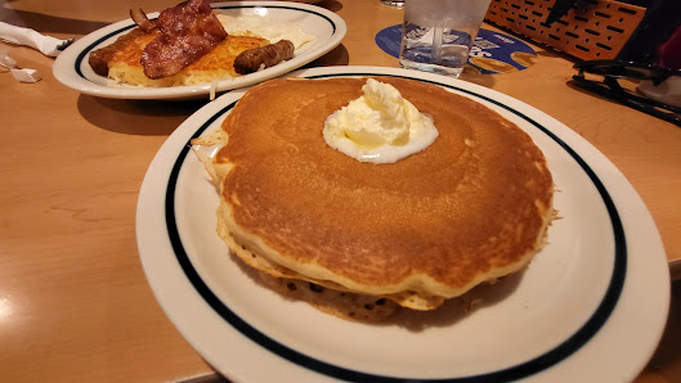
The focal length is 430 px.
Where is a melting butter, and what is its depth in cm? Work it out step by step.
Position in the image: (379, 126)
Endpoints: (325, 125), (437, 129)
Apparent size = √((437 − 325)² + (129 − 125)²) = 112 px
True size ≈ 5.8 cm
Depth = focal length × true size / apparent size = 430 × 5.8 / 112 = 22.3 cm
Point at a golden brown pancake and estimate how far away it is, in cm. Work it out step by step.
Position in the image: (379, 203)
Endpoints: (214, 175), (551, 216)
Apparent size = √((551 − 214)² + (216 − 175)²) = 339 px
True size ≈ 15.8 cm
Depth = focal length × true size / apparent size = 430 × 15.8 / 339 = 20.0 cm
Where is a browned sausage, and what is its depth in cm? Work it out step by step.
Position in the image: (263, 57)
Endpoints: (234, 66), (294, 46)
Apparent size = √((294 − 234)² + (66 − 46)²) = 63 px
True size ≈ 4.6 cm
Depth = focal length × true size / apparent size = 430 × 4.6 / 63 = 31.4 cm
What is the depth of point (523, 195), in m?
0.209
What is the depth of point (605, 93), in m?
0.368
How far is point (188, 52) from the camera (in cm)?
34.0
